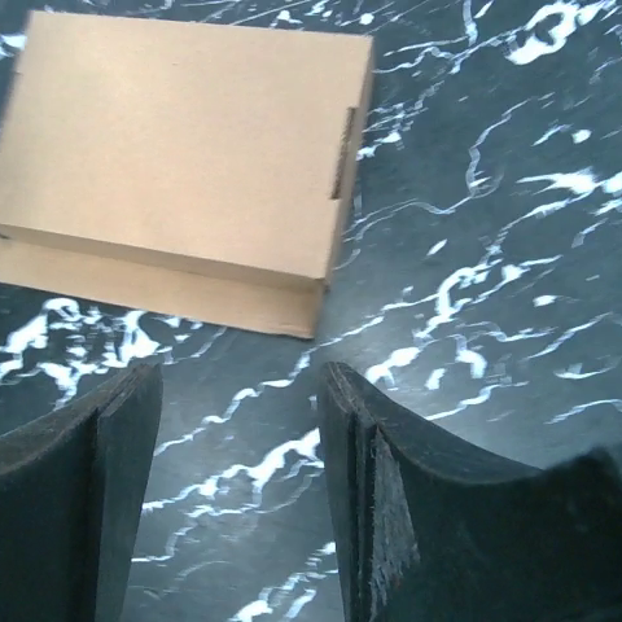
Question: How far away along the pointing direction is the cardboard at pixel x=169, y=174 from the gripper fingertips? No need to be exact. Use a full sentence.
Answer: Counting only the direction the gripper points, the cardboard is ahead of the jaw tips by 145 mm.

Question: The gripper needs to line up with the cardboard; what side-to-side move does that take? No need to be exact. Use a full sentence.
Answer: The left/right displacement of the cardboard relative to the tool tip is 39 mm to the left.

